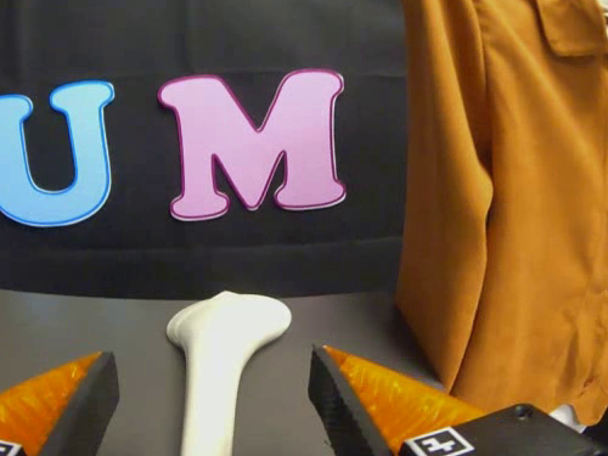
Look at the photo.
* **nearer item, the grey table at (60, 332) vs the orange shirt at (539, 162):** the orange shirt
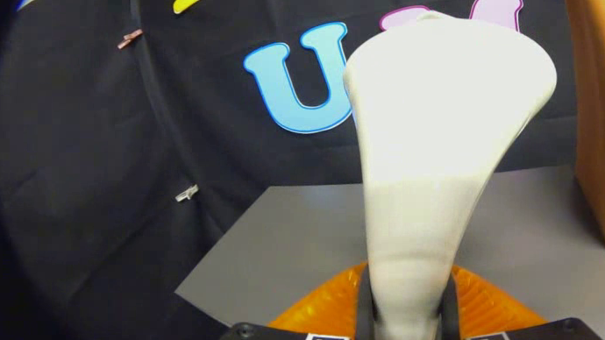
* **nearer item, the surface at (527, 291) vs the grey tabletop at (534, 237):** the surface at (527, 291)
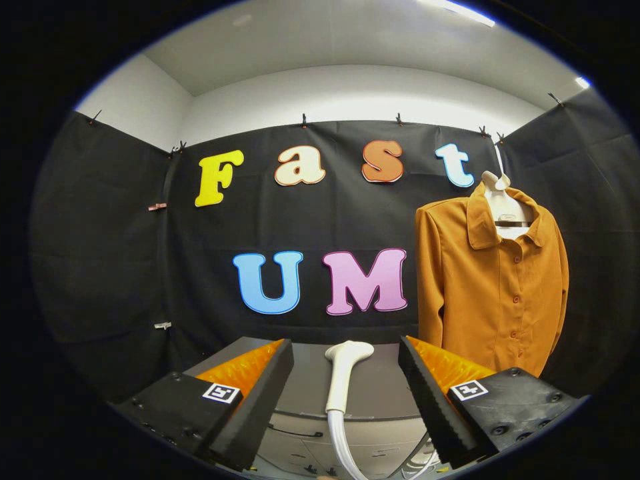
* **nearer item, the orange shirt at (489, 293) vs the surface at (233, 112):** the orange shirt at (489, 293)
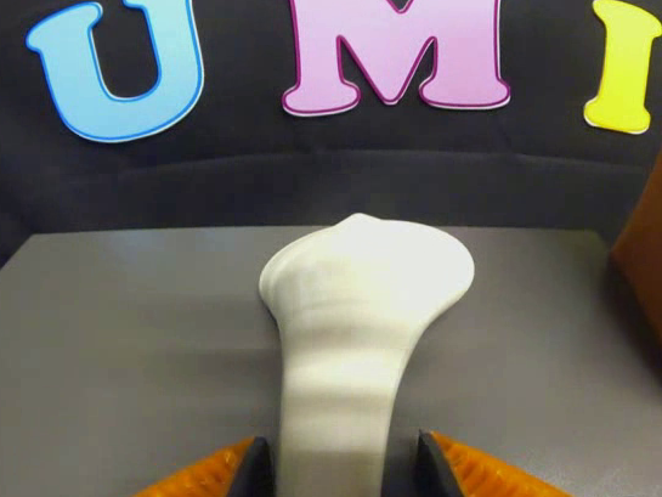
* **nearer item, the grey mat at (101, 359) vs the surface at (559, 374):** the surface at (559, 374)
